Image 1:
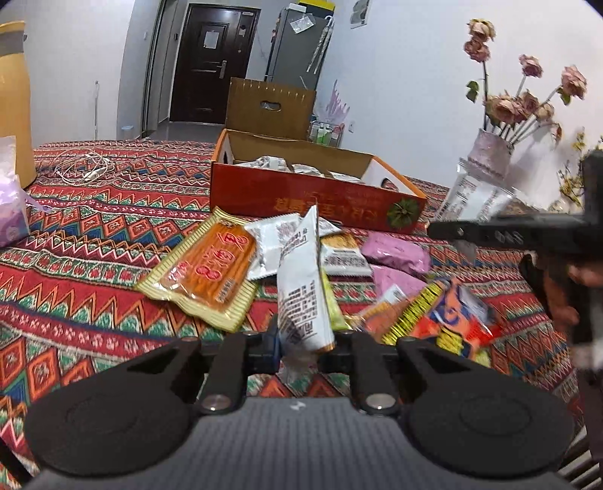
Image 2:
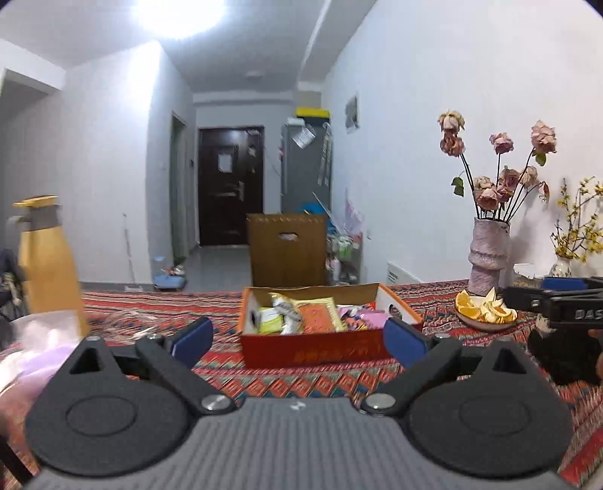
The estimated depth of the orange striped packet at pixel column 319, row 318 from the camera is 538 mm.
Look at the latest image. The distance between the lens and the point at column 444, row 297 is 749 mm.
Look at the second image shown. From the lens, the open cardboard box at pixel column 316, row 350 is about 450 mm away.
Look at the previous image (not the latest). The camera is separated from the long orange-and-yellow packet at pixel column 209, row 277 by 247 mm.
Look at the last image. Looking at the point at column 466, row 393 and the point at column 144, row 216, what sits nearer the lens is the point at column 466, row 393.
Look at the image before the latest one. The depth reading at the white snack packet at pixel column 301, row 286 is 108 mm.
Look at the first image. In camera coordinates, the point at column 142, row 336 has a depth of 188 mm.
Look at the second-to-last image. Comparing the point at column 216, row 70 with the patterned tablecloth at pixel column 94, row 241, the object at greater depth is the point at column 216, row 70.
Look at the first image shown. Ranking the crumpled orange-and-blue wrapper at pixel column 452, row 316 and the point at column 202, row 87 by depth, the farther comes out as the point at column 202, row 87.
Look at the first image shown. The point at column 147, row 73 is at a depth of 2522 mm.
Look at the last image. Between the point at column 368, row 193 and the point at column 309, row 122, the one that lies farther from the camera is the point at column 309, row 122.
